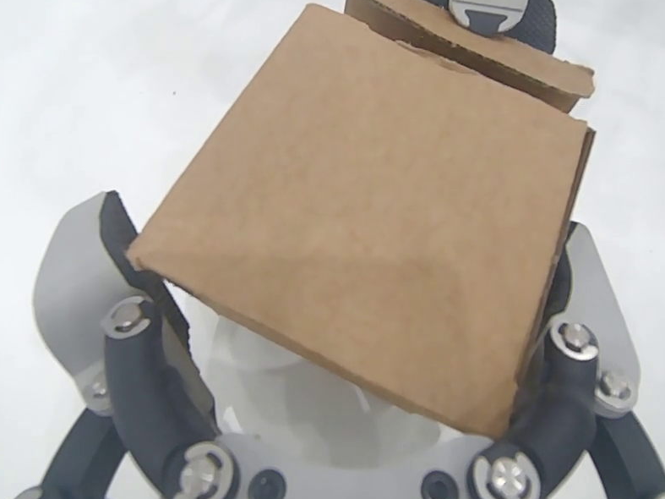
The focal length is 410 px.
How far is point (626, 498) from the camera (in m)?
0.067
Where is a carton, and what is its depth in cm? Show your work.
Location: (375, 207)
Endpoints: (221, 121), (554, 263)
Apparent span = √((554 - 221)² + (263 - 121)²) = 362 px
Physical span ≈ 8.5 cm
Distance from the camera = focal length · physical span / apparent span = 410 · 8.5 / 362 = 9.6 cm
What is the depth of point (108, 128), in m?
0.182
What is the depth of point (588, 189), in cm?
18.9
